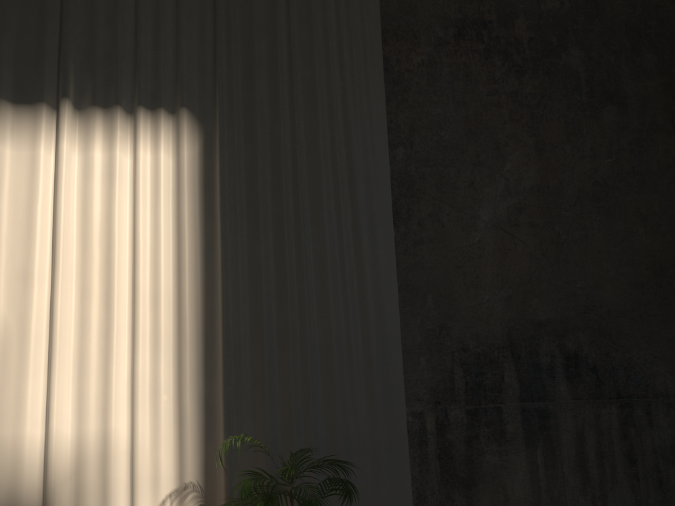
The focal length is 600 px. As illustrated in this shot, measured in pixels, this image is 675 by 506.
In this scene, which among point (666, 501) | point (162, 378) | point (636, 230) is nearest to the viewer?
point (162, 378)

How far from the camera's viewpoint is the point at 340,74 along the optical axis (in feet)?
20.1

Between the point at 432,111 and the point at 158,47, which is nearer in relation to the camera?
the point at 158,47

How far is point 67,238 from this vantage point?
204 inches

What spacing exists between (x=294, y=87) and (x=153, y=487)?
12.6 ft

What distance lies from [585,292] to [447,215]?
160cm

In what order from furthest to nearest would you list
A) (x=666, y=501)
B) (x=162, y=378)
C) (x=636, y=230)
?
(x=636, y=230) > (x=666, y=501) > (x=162, y=378)

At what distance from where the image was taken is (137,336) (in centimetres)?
500

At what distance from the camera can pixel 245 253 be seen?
5.41 m

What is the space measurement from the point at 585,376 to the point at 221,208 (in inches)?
150

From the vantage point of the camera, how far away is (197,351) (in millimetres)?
5082

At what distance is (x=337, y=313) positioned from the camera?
17.6 feet

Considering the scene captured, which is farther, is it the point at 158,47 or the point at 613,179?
the point at 613,179

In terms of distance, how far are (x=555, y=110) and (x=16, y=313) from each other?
221 inches

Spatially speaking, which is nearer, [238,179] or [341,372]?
[341,372]

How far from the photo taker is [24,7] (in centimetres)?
581

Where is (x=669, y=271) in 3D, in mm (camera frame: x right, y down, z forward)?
(3437, 200, 6202)

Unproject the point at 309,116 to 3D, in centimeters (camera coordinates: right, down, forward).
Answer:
(-27, -129, 594)

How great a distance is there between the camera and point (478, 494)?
520 centimetres

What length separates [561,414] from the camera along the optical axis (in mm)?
5555

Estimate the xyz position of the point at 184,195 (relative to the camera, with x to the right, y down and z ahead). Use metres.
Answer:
(-1.37, -0.51, 5.45)

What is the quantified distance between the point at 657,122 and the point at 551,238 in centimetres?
192

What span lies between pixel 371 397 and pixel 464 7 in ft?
14.1
